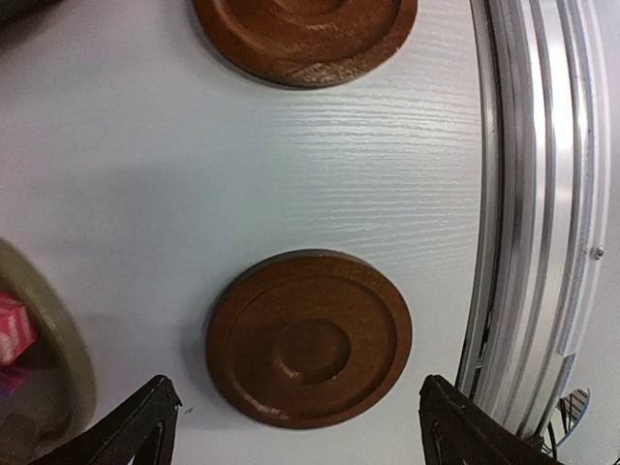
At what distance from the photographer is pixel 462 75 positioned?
0.494 ft

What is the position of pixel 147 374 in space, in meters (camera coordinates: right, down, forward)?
(-0.088, 0.084, 0.162)

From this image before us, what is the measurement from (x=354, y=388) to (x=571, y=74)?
239mm

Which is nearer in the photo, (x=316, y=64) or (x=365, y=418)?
(x=316, y=64)

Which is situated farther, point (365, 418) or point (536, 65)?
point (365, 418)

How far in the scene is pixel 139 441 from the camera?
0.066 m

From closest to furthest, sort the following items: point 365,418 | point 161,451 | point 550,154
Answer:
point 161,451
point 550,154
point 365,418

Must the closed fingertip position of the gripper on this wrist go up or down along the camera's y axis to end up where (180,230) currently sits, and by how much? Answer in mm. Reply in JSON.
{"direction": "up", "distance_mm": 51}

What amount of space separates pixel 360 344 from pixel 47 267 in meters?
0.176

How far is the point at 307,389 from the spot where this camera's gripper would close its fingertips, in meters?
0.083

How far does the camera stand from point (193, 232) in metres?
0.150

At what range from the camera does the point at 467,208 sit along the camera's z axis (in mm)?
166

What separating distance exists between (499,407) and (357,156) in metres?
0.214

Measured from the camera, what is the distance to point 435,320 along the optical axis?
7.03 inches

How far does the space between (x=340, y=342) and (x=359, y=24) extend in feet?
0.518

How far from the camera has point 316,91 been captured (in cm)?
14.4

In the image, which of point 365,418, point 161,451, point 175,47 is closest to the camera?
point 161,451

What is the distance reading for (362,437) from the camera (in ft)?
0.627

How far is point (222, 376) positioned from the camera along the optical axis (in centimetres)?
15.8

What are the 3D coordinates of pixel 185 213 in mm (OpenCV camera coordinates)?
(-54, -6, 148)

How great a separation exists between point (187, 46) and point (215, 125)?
0.041 metres

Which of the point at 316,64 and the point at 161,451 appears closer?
the point at 161,451

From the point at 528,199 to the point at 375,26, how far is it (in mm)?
130

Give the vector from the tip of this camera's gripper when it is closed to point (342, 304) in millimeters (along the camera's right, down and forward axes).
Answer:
(21, -15, 65)

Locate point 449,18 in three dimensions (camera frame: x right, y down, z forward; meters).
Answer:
(0.082, -0.114, 0.143)

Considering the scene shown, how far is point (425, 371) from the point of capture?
0.185m

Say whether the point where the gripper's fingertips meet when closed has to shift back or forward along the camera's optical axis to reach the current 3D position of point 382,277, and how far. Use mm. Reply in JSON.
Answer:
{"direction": "forward", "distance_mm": 65}
